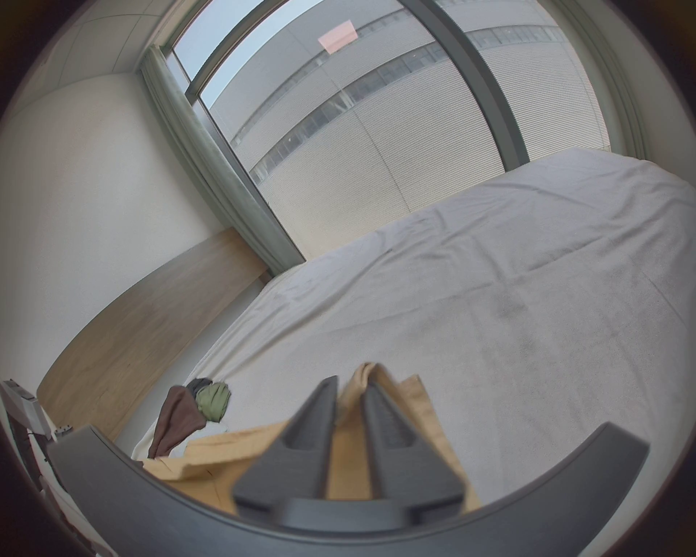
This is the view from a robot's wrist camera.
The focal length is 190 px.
The surface at (418,367) sits 0.215 meters from the camera.
The surface at (470,396) is at a depth of 0.150 meters.
The camera's distance to the surface at (463,368) comes out to 0.179 meters.
The distance between the lens and the surface at (314,378) is 0.296 meters.
